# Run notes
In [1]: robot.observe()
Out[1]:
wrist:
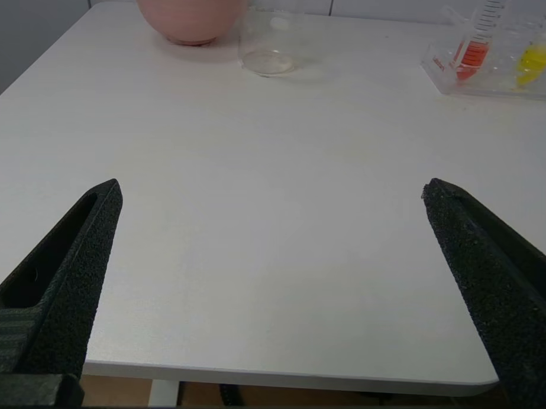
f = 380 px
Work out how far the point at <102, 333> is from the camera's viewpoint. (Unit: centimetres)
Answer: 21.2
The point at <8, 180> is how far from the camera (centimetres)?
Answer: 29.3
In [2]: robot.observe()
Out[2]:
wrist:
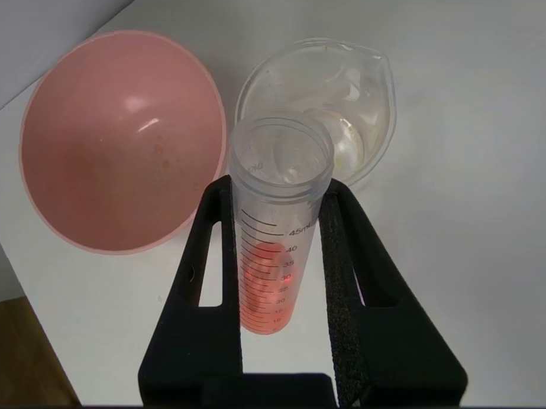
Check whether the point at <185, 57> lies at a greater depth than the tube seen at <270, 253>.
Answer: yep
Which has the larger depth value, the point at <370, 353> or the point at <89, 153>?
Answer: point at <89, 153>
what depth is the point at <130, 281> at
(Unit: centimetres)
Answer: 32.3
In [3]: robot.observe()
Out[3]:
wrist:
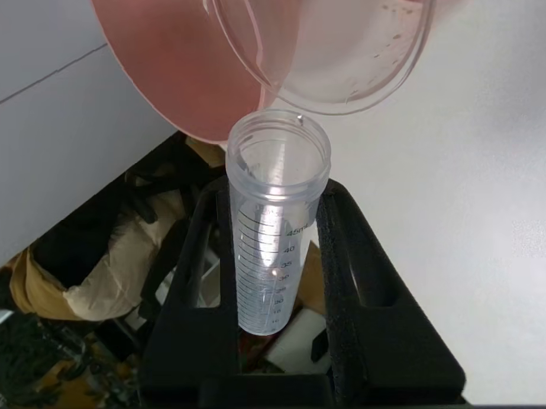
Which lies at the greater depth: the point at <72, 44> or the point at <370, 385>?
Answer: point at <72, 44>
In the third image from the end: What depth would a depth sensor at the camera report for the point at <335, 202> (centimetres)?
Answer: 31.2
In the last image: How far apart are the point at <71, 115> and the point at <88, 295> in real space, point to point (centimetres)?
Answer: 68.9
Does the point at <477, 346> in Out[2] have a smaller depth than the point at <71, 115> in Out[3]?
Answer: yep
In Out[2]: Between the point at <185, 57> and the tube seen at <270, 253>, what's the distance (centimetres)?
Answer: 17.5
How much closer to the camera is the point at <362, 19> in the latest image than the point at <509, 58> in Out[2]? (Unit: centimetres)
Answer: 6.0
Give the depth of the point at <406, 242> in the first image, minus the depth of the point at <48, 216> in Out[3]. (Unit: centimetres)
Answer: -33.8
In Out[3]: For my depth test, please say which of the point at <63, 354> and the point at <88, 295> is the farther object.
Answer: point at <63, 354>
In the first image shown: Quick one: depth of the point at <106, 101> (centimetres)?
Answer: 38.9
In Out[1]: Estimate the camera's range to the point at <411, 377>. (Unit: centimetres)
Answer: 21.5
